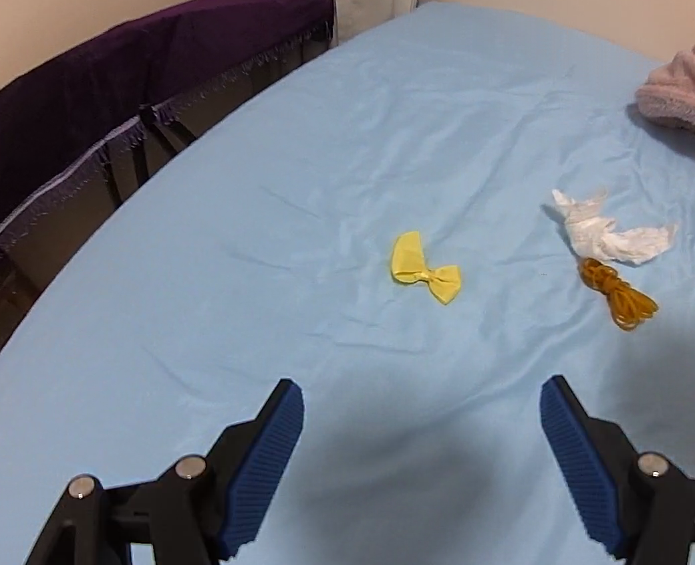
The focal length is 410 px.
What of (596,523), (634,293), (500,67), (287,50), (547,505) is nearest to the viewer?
(596,523)

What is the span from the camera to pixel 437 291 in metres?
0.322

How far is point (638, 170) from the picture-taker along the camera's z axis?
37.5 cm

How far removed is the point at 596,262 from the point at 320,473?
273 mm

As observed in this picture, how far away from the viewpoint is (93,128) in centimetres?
53.1

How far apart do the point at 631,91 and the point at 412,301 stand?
523mm

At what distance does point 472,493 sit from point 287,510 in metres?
0.124

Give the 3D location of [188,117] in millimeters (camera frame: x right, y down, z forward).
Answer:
(-346, -337, 768)

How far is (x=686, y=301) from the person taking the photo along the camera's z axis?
27.5cm

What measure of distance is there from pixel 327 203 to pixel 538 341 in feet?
0.774

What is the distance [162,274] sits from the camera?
15.15 inches

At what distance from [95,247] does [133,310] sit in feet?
0.451

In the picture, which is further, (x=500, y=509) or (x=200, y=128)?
(x=200, y=128)

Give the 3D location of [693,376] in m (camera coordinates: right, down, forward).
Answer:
(0.275, 0.079, 0.238)

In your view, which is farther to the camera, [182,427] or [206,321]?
[206,321]

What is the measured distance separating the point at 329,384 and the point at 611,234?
271 millimetres

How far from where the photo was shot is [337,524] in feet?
0.774

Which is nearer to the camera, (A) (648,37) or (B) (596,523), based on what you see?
(B) (596,523)

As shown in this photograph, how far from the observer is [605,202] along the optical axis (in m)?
0.354

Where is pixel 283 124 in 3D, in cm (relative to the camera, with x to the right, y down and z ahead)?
(-8.9, -20.3, 50.5)

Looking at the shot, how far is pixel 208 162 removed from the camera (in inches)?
19.00

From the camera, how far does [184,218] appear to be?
1.399 feet

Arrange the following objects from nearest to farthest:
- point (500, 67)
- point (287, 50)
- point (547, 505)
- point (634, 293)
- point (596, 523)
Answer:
point (596, 523)
point (547, 505)
point (634, 293)
point (500, 67)
point (287, 50)
